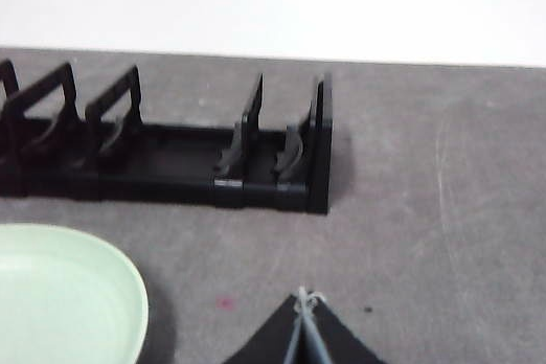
**How far off is the green plate seen at (43, 315) from the fingertips in each gripper direction in cm?**
Left: 15.5 cm; down: 8.4 cm; forward: 12.4 cm.

**How far do the fingertips need to slide left or right to match up with the rack seen at (154, 148) in cm?**
Left: 14.8 cm.

**Robot self-check: advance 20 cm in gripper direction; still short of the rack seen at (154, 148)? Yes or no?**
Yes.

